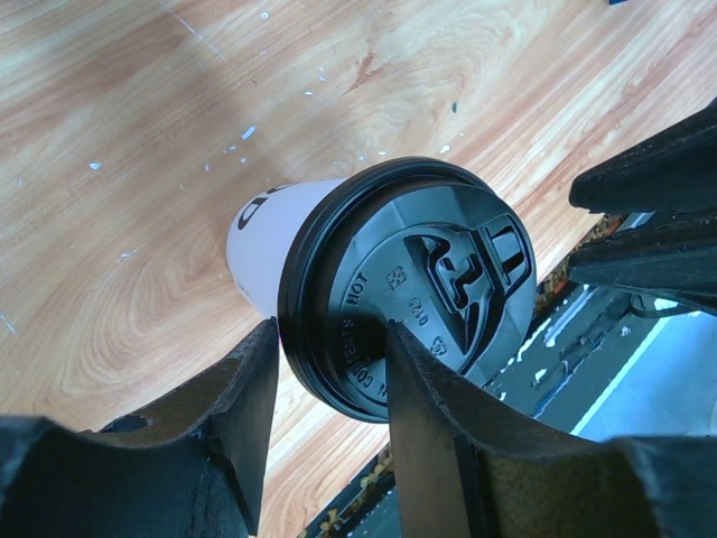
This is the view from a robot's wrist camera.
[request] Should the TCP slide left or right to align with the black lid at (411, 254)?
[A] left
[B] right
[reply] B
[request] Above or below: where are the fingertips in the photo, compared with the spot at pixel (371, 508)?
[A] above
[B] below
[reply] A
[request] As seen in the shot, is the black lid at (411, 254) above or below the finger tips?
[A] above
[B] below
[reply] A
